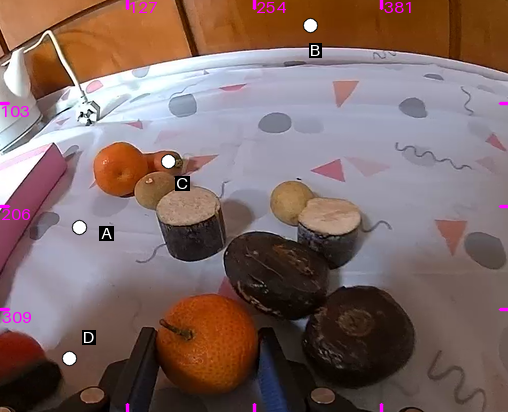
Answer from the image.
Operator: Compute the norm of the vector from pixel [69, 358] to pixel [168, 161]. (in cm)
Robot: 15.1
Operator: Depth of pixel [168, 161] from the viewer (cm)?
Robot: 22.6
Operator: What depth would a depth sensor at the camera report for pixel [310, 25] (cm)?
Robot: 38.1
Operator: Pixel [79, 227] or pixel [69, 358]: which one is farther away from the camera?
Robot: pixel [79, 227]
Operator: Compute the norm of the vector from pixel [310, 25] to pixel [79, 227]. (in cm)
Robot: 38.3
